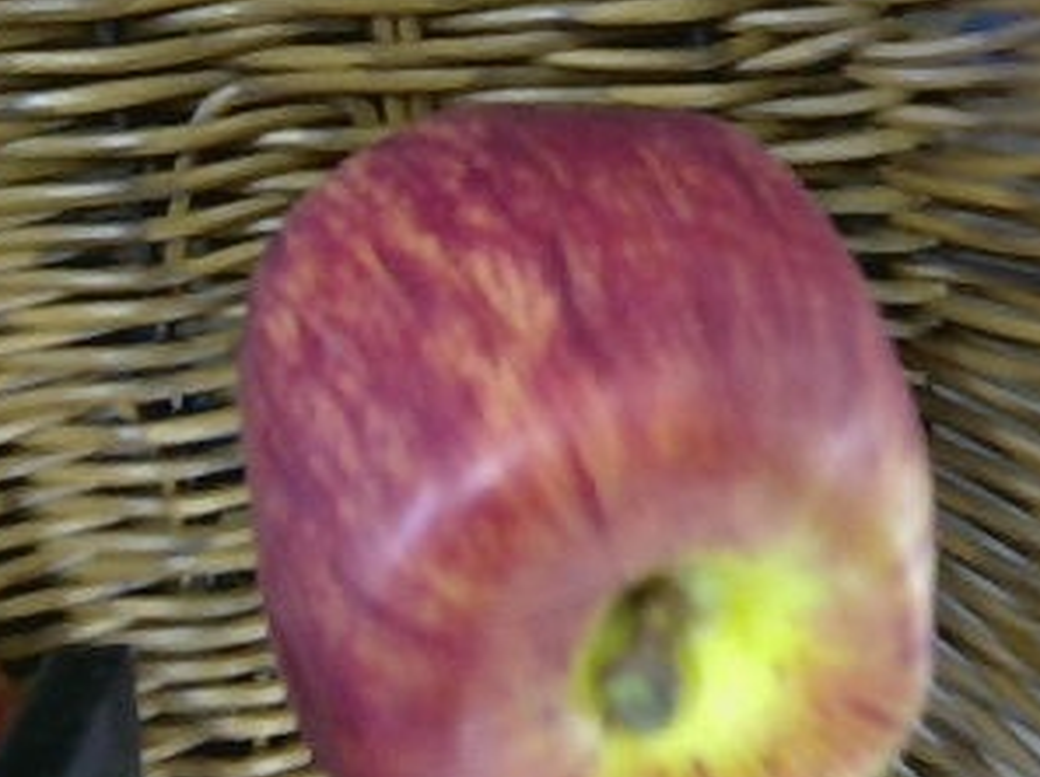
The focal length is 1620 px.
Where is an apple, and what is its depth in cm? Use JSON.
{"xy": [576, 491], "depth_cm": 12.5}
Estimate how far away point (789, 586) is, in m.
0.135
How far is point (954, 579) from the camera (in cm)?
20.6
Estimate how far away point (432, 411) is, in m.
0.128
